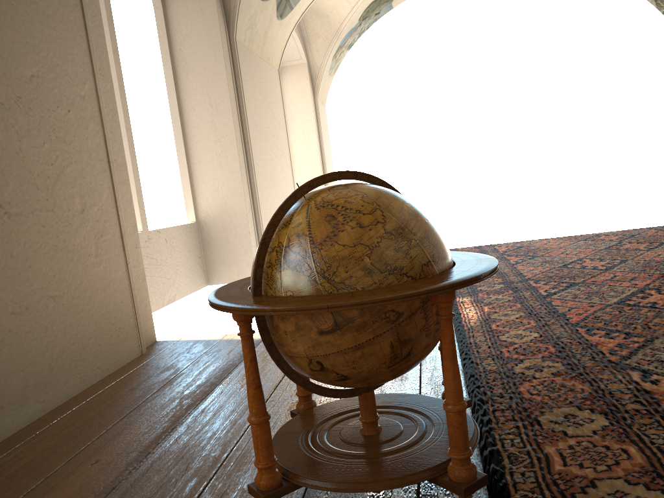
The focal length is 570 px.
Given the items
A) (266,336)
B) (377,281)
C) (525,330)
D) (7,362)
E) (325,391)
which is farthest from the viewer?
(525,330)

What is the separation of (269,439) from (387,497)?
627 millimetres

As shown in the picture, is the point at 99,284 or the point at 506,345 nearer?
the point at 506,345

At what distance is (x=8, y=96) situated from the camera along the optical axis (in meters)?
4.25

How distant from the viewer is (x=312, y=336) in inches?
87.1

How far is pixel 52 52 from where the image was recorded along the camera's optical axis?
15.9 ft

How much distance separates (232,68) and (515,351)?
7.56 meters

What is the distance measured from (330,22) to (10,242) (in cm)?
1416

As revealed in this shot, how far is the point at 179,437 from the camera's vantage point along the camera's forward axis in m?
3.50

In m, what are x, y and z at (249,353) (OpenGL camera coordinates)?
(-0.32, -0.37, -2.28)

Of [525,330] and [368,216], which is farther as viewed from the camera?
[525,330]

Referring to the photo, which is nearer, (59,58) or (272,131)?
(59,58)

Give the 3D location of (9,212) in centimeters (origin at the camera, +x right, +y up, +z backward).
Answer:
(-232, 35, -413)

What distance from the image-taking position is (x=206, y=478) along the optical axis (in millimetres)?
2929

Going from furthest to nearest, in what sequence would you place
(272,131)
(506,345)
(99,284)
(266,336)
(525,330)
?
(272,131)
(99,284)
(525,330)
(506,345)
(266,336)

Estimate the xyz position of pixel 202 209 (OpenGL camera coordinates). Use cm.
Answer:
(-225, 88, -999)

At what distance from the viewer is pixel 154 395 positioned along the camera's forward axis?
4.39m

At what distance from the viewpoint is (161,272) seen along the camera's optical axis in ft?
27.9

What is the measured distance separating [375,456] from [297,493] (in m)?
0.49

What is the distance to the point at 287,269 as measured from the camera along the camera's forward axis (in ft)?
7.33

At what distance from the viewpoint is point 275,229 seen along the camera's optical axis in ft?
7.69

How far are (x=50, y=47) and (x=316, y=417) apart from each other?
3930mm

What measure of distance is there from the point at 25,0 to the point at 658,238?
340 inches
